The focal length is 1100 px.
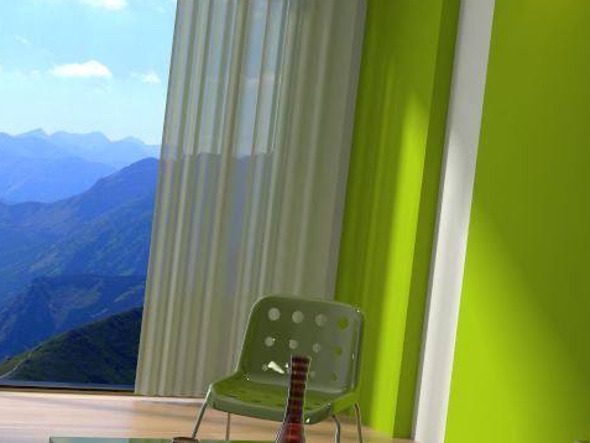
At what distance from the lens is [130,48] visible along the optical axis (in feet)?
38.8

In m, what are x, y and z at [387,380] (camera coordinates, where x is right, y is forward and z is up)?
(0.48, 5.61, -0.82)

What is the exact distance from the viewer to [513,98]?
189 inches

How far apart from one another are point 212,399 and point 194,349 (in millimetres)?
2163

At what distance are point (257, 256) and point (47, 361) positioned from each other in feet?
21.0

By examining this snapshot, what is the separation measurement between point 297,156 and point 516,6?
5.40ft

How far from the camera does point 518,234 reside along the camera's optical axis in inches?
183

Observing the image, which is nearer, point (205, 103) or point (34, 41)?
point (205, 103)

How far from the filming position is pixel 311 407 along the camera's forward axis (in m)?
3.76

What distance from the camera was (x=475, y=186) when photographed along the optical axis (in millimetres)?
5015

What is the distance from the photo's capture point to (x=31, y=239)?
11.7 m

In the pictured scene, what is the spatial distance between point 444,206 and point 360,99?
3.54 ft

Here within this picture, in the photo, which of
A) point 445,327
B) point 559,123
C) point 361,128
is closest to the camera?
point 559,123

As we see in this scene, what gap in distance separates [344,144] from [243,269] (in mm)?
953

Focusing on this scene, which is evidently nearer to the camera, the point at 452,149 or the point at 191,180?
the point at 452,149

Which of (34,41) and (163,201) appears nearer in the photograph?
(163,201)

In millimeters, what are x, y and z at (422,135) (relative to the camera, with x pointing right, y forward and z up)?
(645, 5536, 434)

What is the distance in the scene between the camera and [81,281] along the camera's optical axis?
1182cm

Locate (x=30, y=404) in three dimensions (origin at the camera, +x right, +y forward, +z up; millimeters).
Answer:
(-1290, 5381, -891)

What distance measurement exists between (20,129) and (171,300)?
20.9ft

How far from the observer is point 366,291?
5.94 meters

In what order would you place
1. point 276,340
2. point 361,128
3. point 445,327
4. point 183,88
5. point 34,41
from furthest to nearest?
point 34,41
point 361,128
point 183,88
point 445,327
point 276,340

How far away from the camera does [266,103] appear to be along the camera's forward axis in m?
5.98
